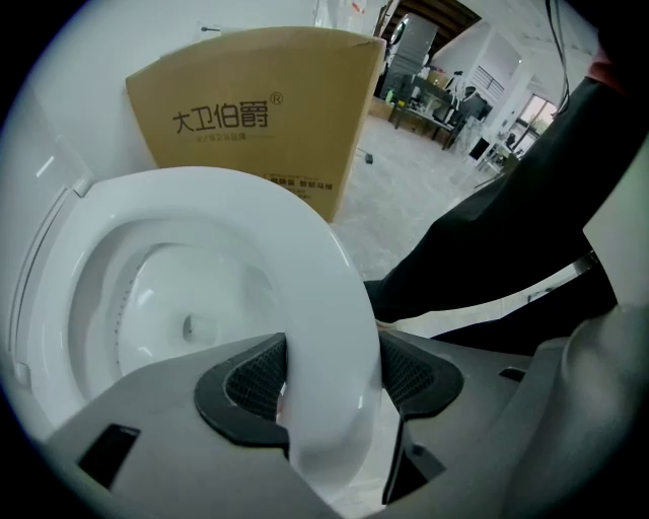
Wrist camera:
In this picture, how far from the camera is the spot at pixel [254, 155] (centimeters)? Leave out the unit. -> 39.6
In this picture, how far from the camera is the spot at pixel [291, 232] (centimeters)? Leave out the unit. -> 9.4
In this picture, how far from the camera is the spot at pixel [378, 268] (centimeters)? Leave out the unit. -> 60.0
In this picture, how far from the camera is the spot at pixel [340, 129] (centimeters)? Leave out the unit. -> 33.4
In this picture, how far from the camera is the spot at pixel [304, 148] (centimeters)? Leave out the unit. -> 38.5
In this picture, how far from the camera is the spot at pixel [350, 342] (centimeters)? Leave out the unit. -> 7.4
